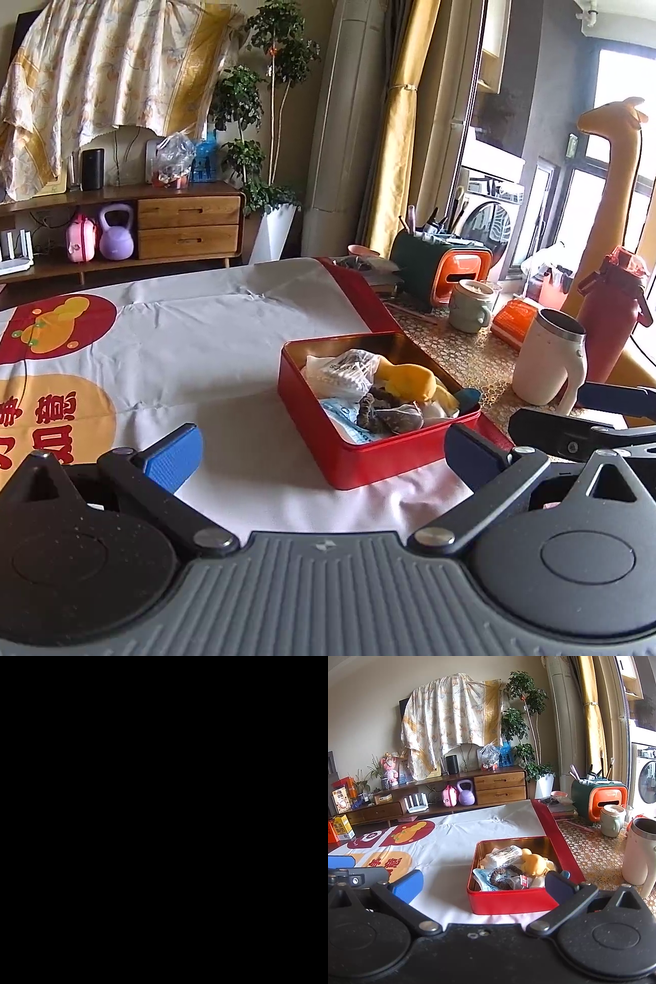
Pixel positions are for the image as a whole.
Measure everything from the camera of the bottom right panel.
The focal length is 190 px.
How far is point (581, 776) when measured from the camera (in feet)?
5.65

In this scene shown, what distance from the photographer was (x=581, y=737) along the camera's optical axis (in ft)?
5.13

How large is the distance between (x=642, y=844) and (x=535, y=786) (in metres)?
1.65

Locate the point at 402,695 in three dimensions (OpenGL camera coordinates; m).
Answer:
(-1.057, 1.522, -1.718)

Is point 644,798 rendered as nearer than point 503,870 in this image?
No

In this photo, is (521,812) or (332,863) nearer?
(332,863)

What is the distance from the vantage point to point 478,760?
2086mm

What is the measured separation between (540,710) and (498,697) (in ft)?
1.56

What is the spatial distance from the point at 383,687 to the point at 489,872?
102.58 inches

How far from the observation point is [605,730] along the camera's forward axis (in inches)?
54.32

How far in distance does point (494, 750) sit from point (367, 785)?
174.8 centimetres

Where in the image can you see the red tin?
(509,901)

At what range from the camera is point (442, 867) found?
1.591 feet

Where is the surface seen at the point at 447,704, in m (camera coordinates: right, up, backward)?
(-0.470, 1.269, -1.729)

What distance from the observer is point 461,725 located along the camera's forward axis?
5.988 ft

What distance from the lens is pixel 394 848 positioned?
0.62m

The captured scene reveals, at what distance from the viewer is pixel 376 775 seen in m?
2.00

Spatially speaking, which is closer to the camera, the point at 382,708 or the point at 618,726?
the point at 618,726
